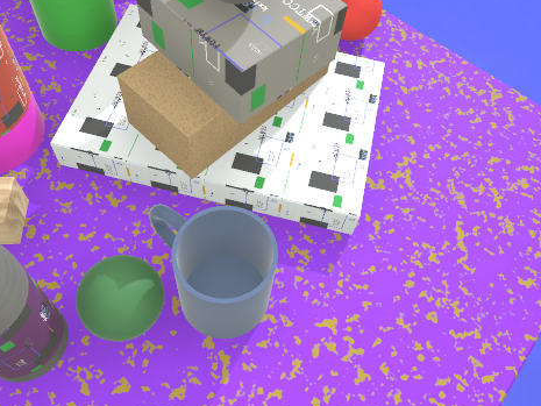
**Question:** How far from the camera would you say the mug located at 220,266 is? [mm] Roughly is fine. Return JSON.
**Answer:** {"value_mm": 407}

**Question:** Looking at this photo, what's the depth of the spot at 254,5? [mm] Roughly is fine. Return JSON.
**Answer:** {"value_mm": 354}

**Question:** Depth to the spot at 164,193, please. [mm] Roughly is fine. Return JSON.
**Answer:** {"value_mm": 439}

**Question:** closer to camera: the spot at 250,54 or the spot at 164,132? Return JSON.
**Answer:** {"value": "spot at 250,54"}

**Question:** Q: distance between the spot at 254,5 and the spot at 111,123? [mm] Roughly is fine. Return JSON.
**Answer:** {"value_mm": 158}

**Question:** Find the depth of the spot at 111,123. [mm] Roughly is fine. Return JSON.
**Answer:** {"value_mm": 433}

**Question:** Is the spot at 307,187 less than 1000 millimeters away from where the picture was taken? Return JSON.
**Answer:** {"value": true}

